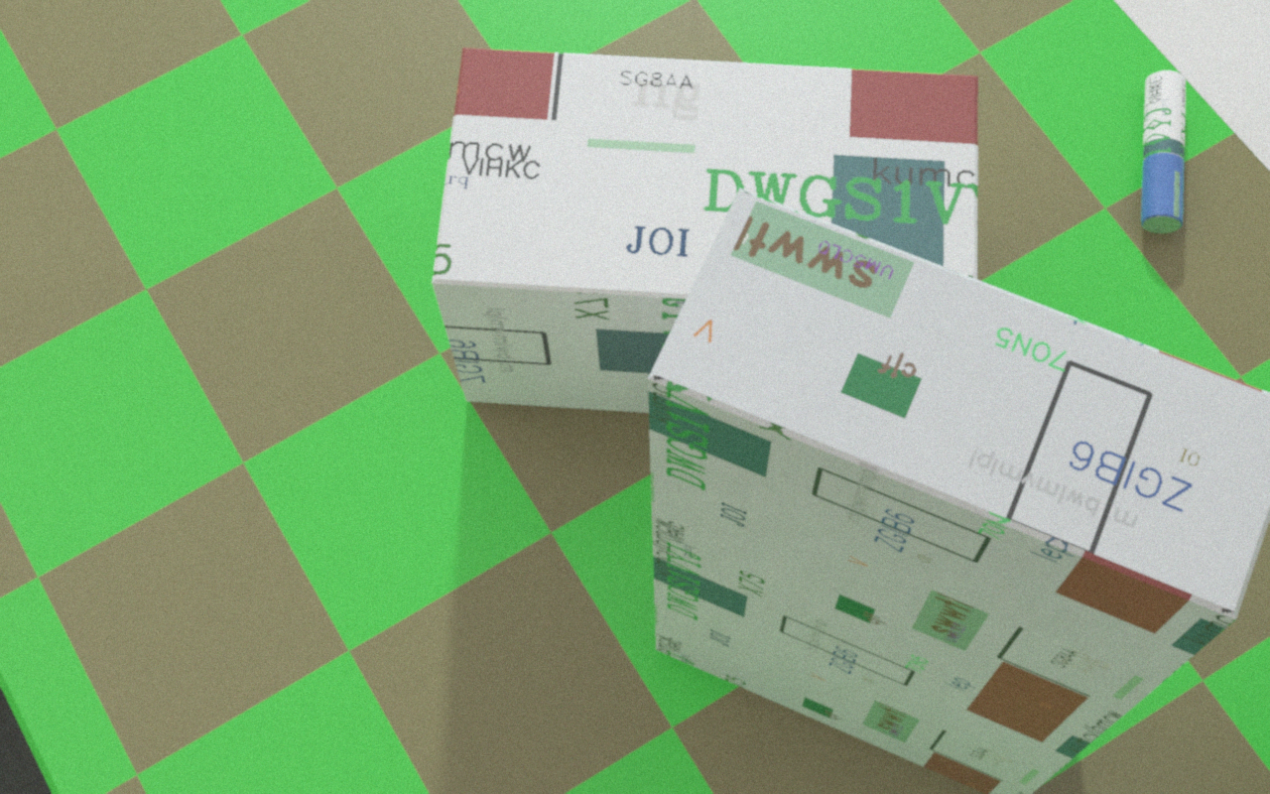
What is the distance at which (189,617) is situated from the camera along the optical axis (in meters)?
0.43

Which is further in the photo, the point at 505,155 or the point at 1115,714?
the point at 505,155

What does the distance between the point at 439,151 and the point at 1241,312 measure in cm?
21.6

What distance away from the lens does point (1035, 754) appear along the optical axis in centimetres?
36.4

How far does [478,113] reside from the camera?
0.40m

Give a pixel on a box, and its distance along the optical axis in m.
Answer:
[649, 190], 0.394 m

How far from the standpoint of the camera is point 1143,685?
0.29 meters

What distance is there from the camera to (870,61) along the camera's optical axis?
48.9 centimetres

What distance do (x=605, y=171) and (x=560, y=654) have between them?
0.12m

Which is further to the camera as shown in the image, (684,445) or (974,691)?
(974,691)

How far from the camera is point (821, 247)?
274 mm

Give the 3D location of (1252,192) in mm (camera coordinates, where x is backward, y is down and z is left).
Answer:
(-472, -55, -164)

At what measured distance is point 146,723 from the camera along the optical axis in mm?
425

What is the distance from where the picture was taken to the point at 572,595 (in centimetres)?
43.4

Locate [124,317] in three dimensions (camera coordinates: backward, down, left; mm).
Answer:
(-464, -21, 134)

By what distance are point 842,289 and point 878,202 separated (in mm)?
125

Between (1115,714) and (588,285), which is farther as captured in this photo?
(588,285)

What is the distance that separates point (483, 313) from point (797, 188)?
0.08 metres
